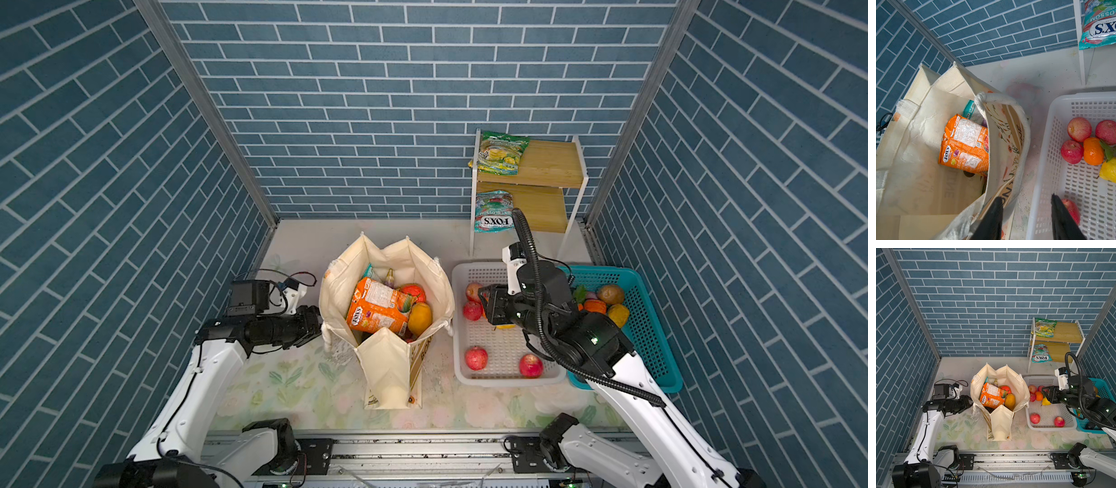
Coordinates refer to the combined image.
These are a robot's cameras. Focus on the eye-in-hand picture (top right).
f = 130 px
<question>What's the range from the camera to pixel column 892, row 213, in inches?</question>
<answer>10.8 in</answer>
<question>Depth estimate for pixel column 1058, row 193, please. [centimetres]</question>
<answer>31.6 cm</answer>
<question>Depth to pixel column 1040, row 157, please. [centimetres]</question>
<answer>29.0 cm</answer>
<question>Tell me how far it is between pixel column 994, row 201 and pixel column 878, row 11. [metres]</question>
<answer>0.875 m</answer>
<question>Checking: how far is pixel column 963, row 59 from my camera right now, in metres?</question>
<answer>0.891 m</answer>
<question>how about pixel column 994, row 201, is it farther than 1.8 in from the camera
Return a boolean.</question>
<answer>true</answer>
